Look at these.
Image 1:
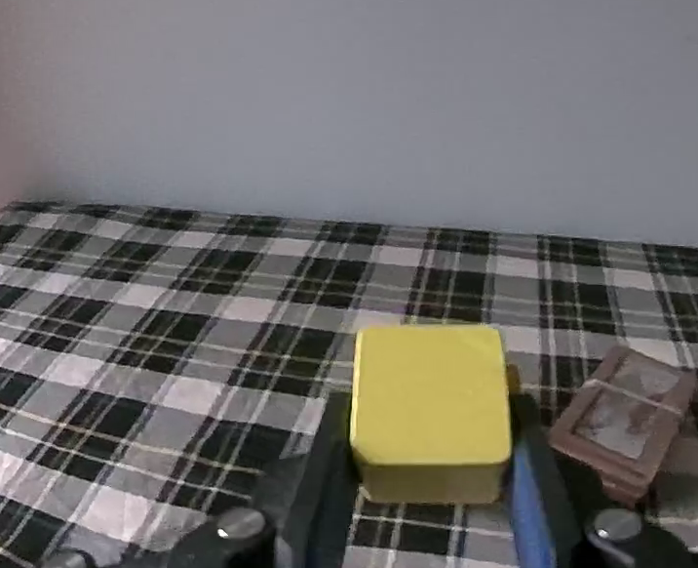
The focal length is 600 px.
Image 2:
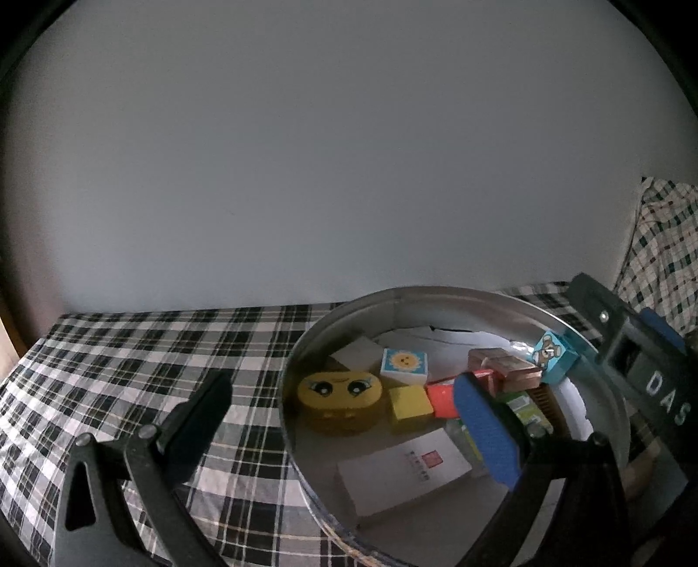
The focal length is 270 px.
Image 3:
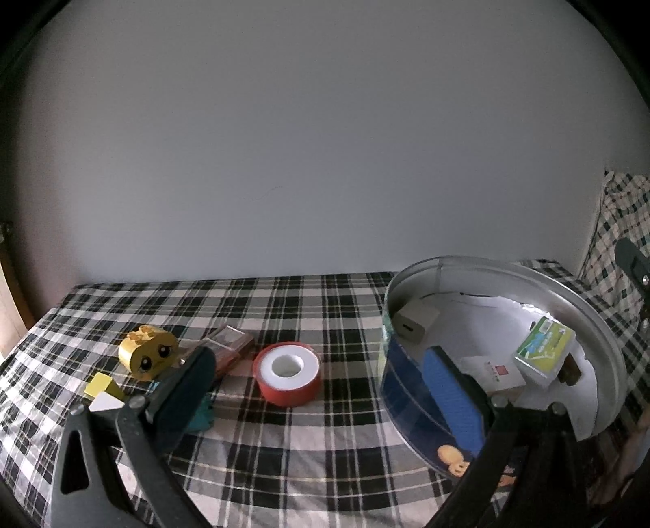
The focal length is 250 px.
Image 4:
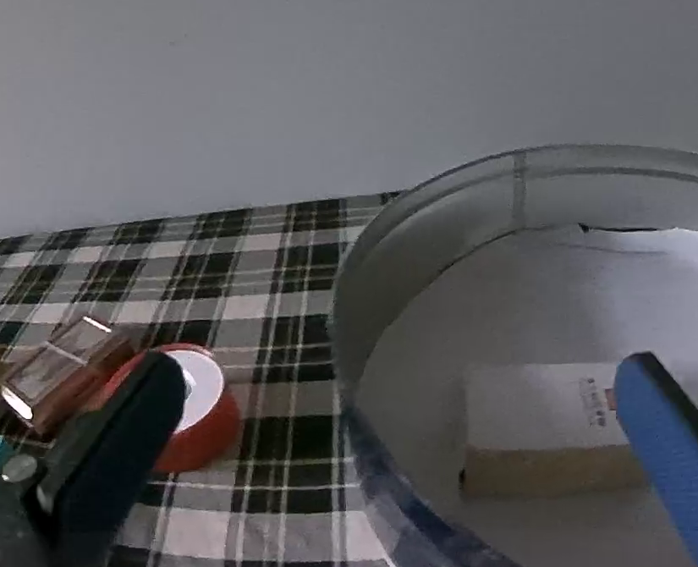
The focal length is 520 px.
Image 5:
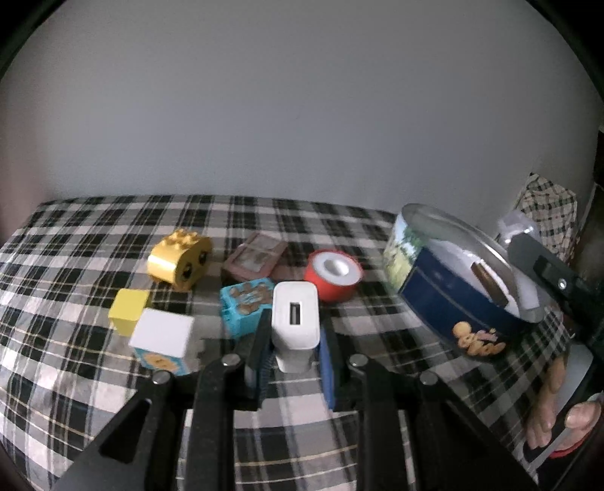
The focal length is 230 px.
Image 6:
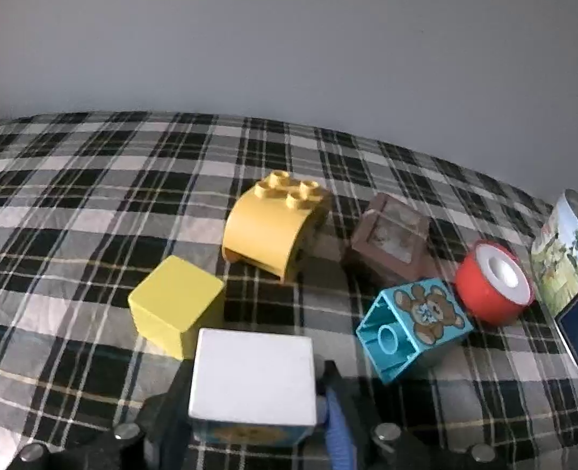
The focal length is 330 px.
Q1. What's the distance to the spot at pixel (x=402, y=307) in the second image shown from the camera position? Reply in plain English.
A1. Estimated at 27.5 centimeters.

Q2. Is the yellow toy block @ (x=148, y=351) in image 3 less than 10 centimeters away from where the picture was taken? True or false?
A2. false

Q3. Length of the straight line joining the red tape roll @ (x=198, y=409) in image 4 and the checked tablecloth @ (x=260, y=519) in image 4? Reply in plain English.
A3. Somewhere around 5.1 centimeters.

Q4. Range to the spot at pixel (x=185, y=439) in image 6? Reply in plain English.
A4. Somewhere near 8.1 centimeters.

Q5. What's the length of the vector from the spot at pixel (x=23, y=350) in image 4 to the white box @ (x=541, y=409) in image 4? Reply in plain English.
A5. Just about 28.4 centimeters.

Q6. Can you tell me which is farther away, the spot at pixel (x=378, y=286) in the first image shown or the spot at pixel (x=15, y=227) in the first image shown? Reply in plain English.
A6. My answer is the spot at pixel (x=15, y=227) in the first image shown.

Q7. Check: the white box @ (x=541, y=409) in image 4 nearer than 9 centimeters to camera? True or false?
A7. false

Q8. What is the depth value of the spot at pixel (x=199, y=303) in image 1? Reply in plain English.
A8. It's 32.3 centimeters away.

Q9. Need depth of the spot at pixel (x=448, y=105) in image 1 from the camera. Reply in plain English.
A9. Approximately 35.2 centimeters.

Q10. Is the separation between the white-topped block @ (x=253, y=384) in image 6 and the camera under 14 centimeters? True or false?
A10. true

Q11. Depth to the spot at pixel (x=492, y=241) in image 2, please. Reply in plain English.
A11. Roughly 35.3 centimeters.

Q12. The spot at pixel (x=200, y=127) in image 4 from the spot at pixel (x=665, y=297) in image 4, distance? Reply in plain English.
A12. About 32.5 centimeters, straight-line.

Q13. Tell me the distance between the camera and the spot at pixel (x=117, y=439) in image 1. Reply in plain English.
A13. It's 23.4 centimeters away.

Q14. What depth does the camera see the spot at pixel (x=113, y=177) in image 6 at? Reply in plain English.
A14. Its depth is about 21.0 centimeters.

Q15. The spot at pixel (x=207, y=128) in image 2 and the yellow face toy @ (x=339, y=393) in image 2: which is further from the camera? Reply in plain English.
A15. The spot at pixel (x=207, y=128) in image 2 is more distant.

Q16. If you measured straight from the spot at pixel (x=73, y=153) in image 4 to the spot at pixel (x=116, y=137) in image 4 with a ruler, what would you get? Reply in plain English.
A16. The distance is about 4.3 centimeters.

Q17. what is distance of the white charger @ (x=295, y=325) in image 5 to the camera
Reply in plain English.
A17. Close to 10.6 centimeters.

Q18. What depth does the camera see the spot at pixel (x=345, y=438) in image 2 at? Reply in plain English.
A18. Roughly 18.0 centimeters from the viewpoint.

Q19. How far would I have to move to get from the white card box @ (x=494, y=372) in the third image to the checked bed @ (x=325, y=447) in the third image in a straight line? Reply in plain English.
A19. About 14.3 centimeters.

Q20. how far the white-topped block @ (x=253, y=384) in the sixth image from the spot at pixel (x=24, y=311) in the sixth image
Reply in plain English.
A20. ~12.1 centimeters

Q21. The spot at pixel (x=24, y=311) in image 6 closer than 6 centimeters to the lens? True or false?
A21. false

